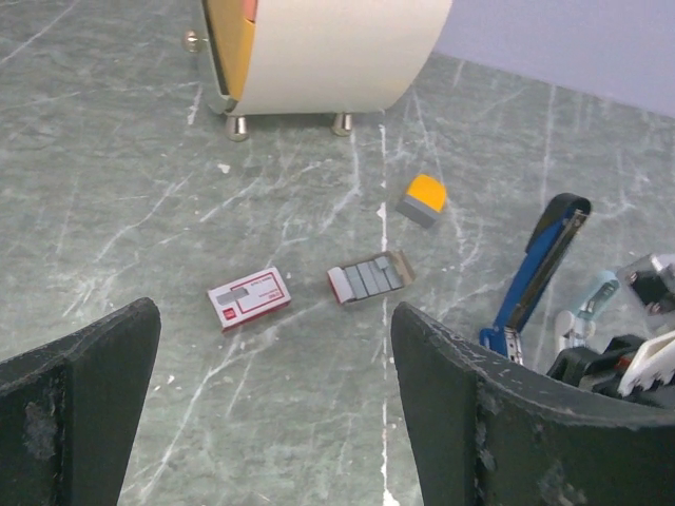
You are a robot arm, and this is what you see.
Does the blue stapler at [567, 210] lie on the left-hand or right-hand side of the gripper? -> right
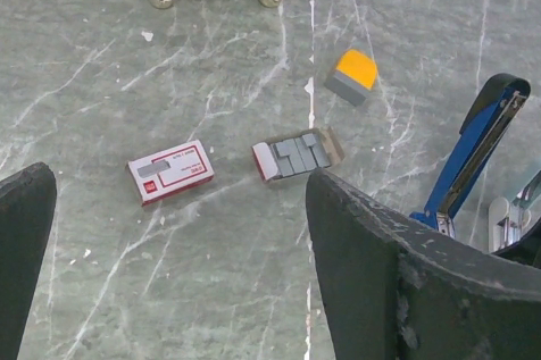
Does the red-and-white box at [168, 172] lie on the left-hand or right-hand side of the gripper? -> left
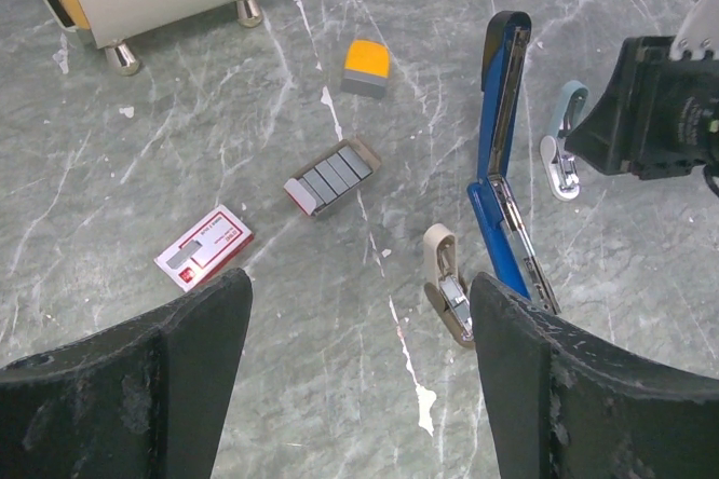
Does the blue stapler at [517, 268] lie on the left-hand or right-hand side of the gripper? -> right
